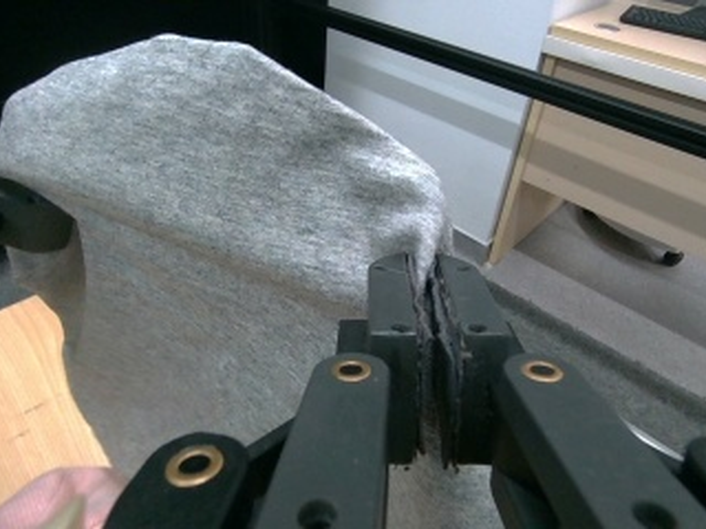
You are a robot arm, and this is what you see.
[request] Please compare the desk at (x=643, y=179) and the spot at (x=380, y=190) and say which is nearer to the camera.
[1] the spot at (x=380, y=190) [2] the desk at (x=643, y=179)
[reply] 1
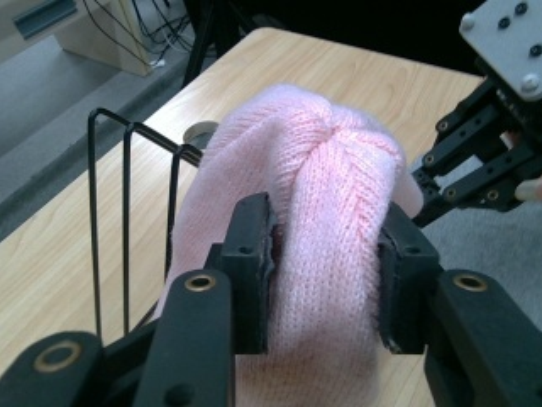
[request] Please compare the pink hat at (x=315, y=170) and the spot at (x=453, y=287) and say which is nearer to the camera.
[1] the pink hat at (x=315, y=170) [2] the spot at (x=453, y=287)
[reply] 2
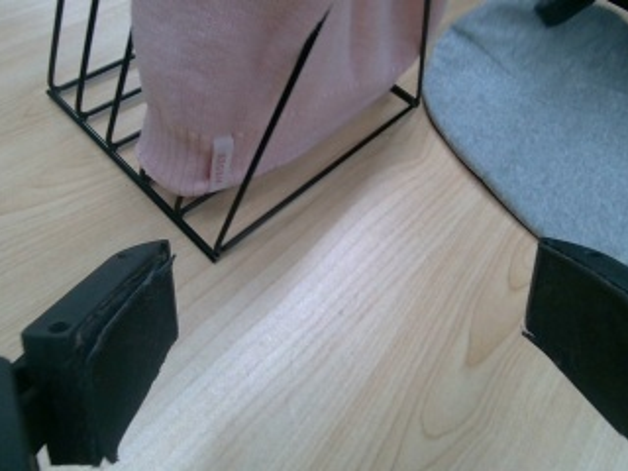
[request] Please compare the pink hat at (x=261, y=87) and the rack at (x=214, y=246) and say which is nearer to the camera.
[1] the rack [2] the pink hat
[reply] 2
